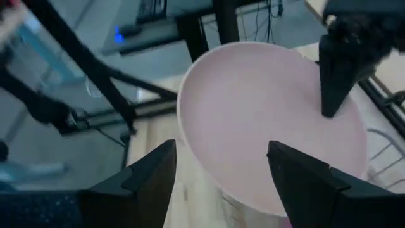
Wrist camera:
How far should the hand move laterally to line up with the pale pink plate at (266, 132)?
right 5.9 centimetres
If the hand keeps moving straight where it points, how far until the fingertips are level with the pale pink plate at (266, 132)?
11.6 centimetres
